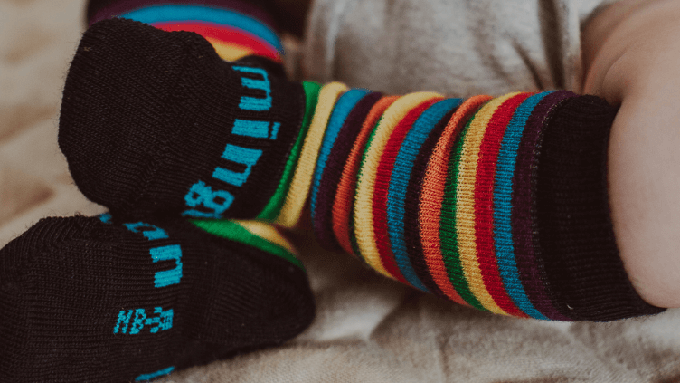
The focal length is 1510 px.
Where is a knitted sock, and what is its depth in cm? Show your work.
Location: (363, 169)
Opposite edges: (64, 90), (655, 308)
Size in pixels = √((655 - 64)² + (308 - 90)²) = 630 px
Real size ≈ 14.5 cm
Distance from the camera = focal length × real size / size in pixels = 1510 × 14.5 / 630 = 34.8 cm
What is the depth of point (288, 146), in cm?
36.5
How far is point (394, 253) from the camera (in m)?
0.351
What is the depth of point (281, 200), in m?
0.368
